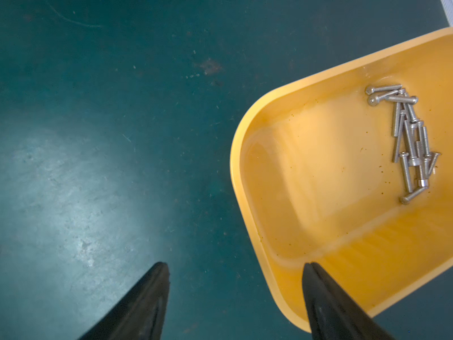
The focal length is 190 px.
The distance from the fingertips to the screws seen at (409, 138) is 25.9 centimeters.
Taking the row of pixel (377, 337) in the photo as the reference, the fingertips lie above it.
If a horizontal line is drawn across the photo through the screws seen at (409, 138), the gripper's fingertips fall below it.
